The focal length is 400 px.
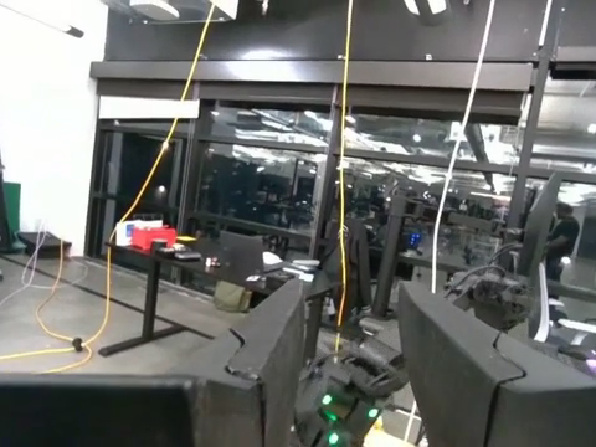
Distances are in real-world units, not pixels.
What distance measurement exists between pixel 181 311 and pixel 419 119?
107.68 inches

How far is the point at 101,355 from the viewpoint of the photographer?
2736mm

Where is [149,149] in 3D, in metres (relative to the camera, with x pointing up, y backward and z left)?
(0.856, -4.726, 1.716)

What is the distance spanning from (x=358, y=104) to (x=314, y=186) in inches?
33.10

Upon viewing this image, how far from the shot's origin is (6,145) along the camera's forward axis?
15.051 ft

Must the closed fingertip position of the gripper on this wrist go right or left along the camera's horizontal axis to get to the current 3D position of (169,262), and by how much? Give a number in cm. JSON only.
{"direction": "left", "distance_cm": 79.2}

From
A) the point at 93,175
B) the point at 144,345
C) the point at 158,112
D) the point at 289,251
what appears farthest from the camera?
the point at 93,175

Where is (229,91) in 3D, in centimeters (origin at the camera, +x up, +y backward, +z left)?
(132.1, -405.2, 68.5)

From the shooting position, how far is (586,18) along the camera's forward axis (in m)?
2.700

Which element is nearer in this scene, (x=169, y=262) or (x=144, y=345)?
(x=169, y=262)

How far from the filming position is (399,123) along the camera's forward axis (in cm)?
351.7

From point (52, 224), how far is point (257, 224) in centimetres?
269.9

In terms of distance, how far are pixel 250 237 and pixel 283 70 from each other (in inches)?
76.77

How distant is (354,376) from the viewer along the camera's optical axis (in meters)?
0.515

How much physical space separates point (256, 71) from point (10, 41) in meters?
2.789

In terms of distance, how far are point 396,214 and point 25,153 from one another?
496.5 cm

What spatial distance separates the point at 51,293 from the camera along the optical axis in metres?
3.709

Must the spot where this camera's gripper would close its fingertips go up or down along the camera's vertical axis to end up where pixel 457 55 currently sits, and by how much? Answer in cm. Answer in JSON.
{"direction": "up", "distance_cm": 132.0}

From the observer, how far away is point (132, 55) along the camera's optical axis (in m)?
4.543

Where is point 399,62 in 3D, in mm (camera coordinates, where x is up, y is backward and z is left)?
(1311, -3250, -828)

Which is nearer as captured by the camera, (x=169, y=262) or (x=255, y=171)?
(x=169, y=262)

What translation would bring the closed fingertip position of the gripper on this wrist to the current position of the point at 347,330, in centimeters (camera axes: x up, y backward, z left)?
(-72.2, -264.9, -32.7)

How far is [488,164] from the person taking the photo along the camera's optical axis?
325.4cm

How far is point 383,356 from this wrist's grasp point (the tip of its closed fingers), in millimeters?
487

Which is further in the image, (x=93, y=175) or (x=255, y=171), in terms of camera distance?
(x=93, y=175)

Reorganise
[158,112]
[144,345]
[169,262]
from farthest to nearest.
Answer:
[158,112], [144,345], [169,262]

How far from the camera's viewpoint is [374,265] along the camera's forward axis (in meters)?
3.064
